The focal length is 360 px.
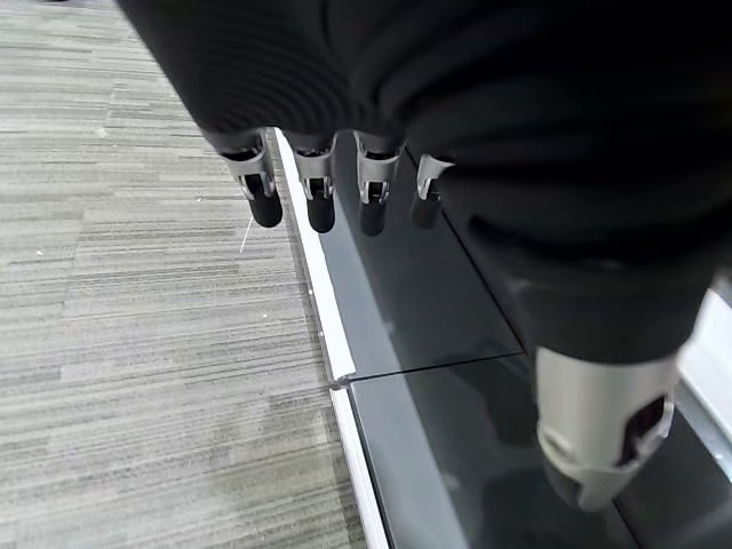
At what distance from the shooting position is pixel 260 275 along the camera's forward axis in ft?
2.557

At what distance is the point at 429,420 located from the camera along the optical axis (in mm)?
485

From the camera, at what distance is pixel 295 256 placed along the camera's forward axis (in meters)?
0.822

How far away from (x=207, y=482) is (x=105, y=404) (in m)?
0.218

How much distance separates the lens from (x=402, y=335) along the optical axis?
56.0cm

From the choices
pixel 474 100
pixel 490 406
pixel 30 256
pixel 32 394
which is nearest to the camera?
pixel 474 100

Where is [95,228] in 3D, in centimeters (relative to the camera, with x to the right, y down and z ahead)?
(-61.2, -14.9, 79.2)

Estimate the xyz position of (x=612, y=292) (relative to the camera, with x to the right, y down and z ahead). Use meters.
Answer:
(0.039, -0.001, 0.058)

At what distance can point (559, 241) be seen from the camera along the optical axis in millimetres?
59

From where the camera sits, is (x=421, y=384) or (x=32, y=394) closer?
(x=421, y=384)

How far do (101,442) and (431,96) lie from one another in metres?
0.698

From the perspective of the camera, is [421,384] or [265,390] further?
[265,390]

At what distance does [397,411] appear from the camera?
48.8 cm

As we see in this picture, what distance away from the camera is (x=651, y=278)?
5.5 cm

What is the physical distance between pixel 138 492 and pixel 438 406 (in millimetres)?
449

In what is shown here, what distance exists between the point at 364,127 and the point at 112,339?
74.4 cm

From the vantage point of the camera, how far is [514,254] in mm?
67

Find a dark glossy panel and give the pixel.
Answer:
(445, 436)
